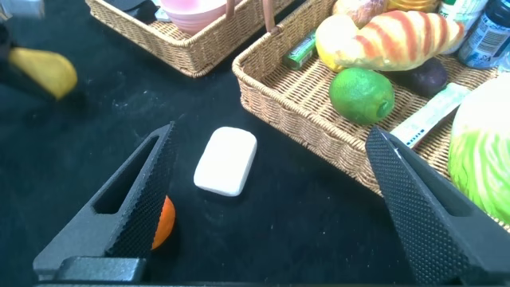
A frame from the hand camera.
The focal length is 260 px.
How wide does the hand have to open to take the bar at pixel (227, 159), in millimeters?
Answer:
63 mm
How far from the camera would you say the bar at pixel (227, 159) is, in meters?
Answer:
0.317 m
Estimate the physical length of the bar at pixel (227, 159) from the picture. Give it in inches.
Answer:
3.5 in
